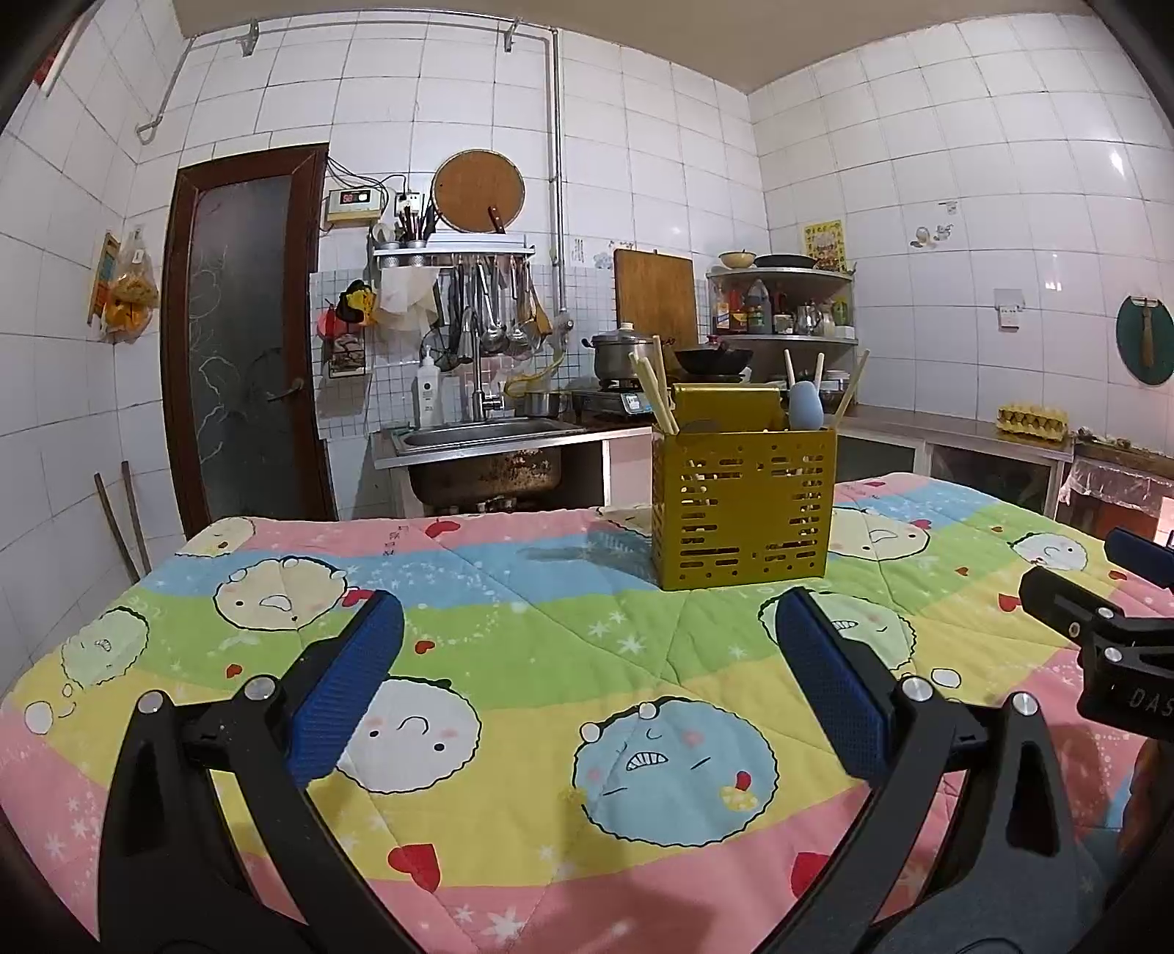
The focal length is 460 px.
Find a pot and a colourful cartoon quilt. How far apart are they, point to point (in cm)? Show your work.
Pot: pixel (613, 346), depth ~ 146.6 cm
Colourful cartoon quilt: pixel (588, 759), depth ~ 18.7 cm
Offset across the image ~ 55.0 cm
Depth offset = 146.6 - 18.7 = 127.9 cm
Straight-line distance = sqrt(offset across the image**2 + depth offset**2) = sqrt(55.0**2 + 127.9**2) = 139.2 cm
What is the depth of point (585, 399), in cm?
155.6
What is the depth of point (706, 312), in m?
2.069
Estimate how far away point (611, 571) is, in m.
0.389
